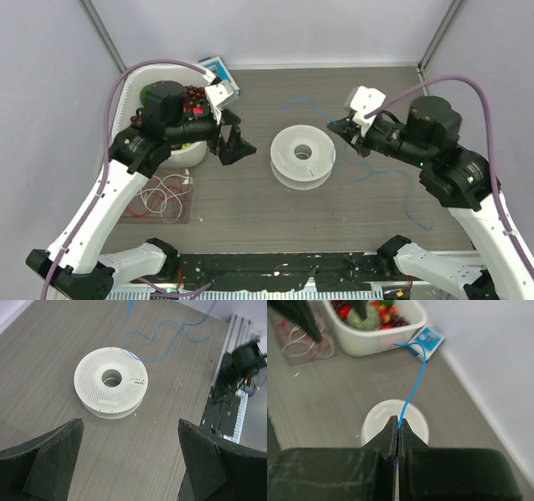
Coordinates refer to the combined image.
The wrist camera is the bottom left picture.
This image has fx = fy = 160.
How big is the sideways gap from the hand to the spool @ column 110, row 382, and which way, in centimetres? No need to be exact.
left: 7 centimetres
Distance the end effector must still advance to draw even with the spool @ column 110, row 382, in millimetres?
about 294 millimetres
